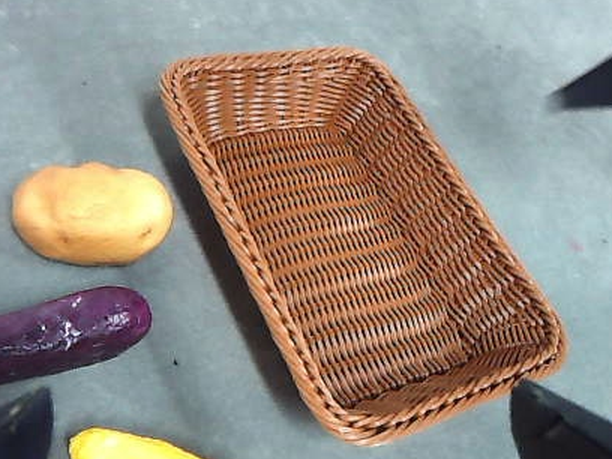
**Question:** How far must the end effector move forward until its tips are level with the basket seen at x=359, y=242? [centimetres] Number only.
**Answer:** 37.1

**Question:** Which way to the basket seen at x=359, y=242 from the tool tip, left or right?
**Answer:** right

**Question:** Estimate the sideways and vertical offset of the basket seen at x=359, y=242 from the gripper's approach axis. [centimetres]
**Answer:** right 5.6 / down 8.9

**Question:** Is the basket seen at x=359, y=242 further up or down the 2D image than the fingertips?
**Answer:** up

